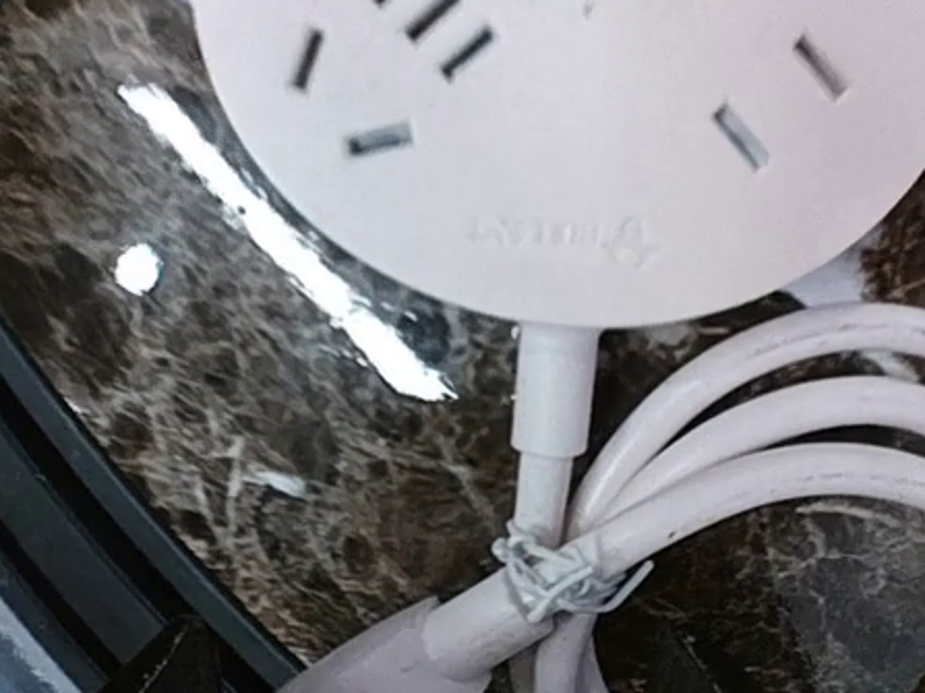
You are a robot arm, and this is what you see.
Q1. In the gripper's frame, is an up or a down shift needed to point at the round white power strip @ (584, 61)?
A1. Go up.

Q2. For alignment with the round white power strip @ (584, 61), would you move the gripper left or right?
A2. Right, I think.

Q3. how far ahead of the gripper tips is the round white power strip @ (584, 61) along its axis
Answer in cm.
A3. Estimated 1.5 cm.

